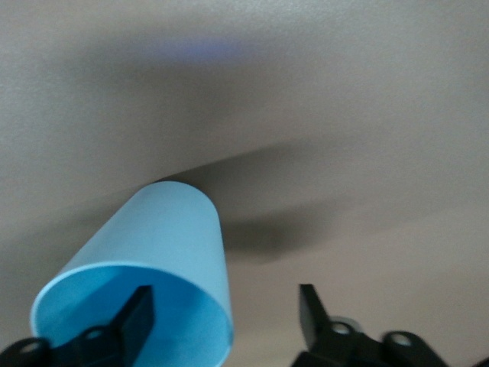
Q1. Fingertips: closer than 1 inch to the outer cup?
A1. No.

